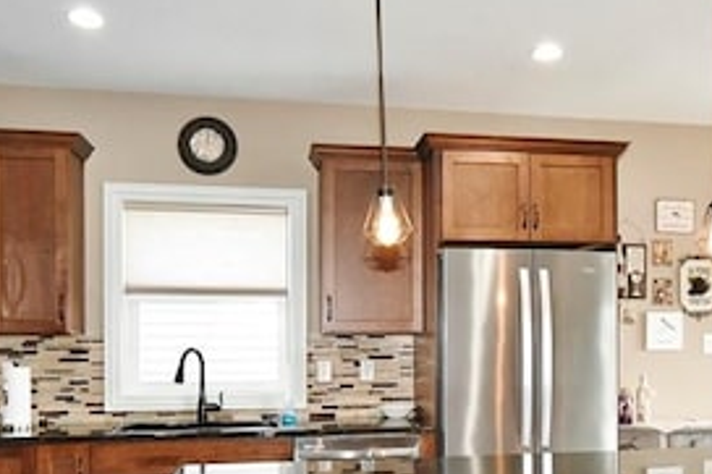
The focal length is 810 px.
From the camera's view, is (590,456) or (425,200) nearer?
(590,456)

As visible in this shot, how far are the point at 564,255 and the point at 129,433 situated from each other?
229cm

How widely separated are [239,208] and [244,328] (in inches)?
26.0

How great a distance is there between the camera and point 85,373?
434cm

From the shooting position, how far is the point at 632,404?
15.4 feet

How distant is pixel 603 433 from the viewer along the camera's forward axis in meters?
3.96

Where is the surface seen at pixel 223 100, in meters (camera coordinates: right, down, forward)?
(-0.71, -0.71, 4.62)

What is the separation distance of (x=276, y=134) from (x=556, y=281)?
1.75 metres

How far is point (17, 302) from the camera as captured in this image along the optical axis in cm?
401

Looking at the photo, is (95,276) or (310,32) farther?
(95,276)

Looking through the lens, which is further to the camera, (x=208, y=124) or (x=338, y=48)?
(x=208, y=124)

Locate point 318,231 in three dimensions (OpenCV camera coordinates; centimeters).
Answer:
(-20, -1, 454)

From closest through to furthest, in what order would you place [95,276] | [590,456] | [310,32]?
1. [590,456]
2. [310,32]
3. [95,276]

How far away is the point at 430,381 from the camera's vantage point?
4075 millimetres

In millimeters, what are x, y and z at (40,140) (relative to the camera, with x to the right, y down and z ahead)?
(-1495, -437, 4086)

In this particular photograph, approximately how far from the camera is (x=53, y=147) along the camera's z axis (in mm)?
4107

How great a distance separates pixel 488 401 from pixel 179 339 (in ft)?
5.65

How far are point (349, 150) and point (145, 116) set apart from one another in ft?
3.77

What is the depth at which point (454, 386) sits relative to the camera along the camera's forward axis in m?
3.91

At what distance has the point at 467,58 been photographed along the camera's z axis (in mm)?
4013

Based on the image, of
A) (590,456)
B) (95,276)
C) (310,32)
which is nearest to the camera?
(590,456)

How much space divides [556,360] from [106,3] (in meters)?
2.56

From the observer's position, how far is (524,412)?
3.91 meters
